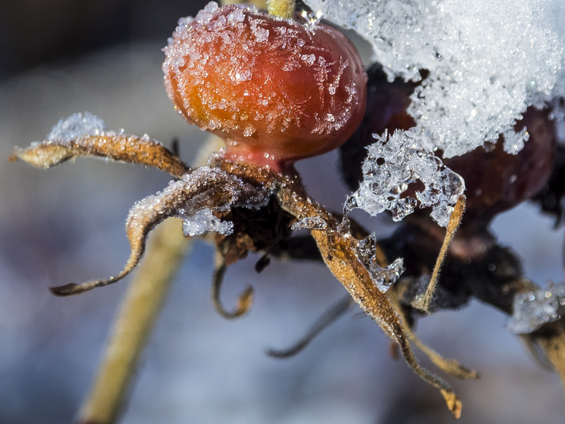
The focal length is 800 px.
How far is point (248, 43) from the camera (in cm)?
7.1
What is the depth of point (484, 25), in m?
0.07
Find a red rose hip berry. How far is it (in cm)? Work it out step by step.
Position in the image: (264, 84)
Edge pixels: (163, 50), (363, 113)
Size in the image = √((363 - 163)² + (113 - 50)²) = 210 px
Physical size ≈ 1.9 cm
Depth = focal length · physical size / size in the image = 800 · 1.9 / 210 = 7.2 cm
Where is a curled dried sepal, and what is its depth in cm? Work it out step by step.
Position in the image: (342, 262)
Edge pixels: (224, 159), (462, 410)
Size in the image = √((462 - 224)² + (410 - 159)²) = 346 px
Physical size ≈ 3.1 cm
Depth = focal length · physical size / size in the image = 800 · 3.1 / 346 = 7.2 cm
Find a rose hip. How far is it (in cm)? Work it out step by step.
Position in the image: (474, 167)
Edge pixels: (362, 120), (546, 180)
Size in the image = √((546 - 362)² + (180 - 120)²) = 194 px
Physical size ≈ 1.9 cm
Depth = focal length · physical size / size in the image = 800 · 1.9 / 194 = 7.8 cm
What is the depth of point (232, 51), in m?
0.07
